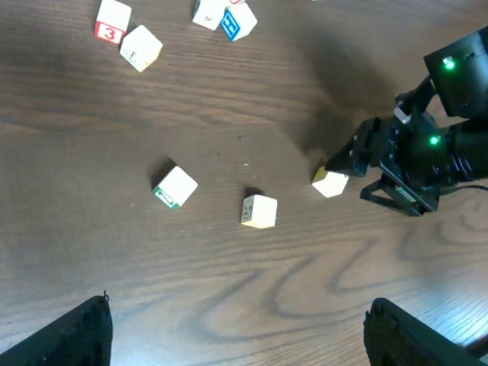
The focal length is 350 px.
Prompt: Along the direction of approach, how far does the block seen at (110, 34) lie ahead of the tips? Roughly is fine. Don't use digits.
Response: Three hundred forty millimetres.

Prompt: How far do I shift left or right to line up with the block seen at (110, 34)? Roughly is fine. Don't use digits.
Response: One hundred thirty-eight millimetres left.

Prompt: What vertical correction in the tool frame aligns the tool tip with the block seen at (110, 34)? Roughly is fine. Don't use digits.
Response: Fifty-eight millimetres up.

